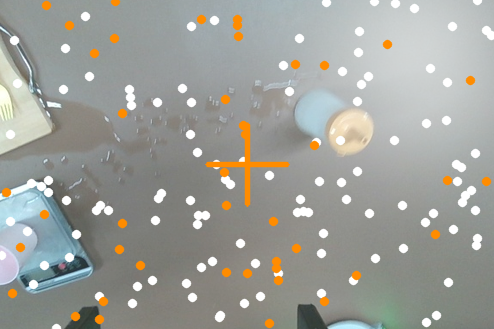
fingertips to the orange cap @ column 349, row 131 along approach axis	0.244 m
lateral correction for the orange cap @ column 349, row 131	right 0.165 m
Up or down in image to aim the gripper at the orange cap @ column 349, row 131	up
